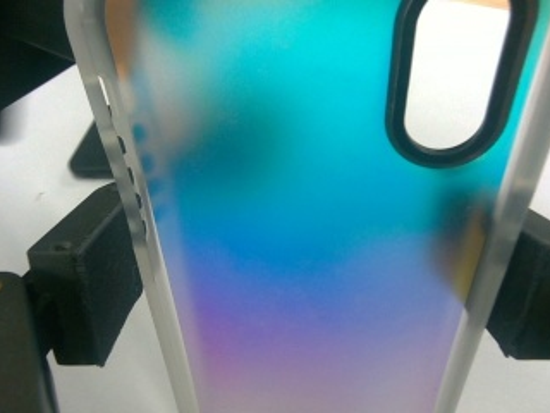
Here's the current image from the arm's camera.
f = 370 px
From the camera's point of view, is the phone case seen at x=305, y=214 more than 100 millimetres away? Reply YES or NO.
NO.
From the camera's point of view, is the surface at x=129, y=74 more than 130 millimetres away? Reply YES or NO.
NO.
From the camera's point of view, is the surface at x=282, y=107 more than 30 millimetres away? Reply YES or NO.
YES.
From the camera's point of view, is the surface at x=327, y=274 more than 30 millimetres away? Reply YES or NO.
YES.
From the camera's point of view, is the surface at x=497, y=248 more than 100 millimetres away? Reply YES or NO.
NO.
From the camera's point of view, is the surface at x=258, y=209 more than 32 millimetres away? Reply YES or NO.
YES.
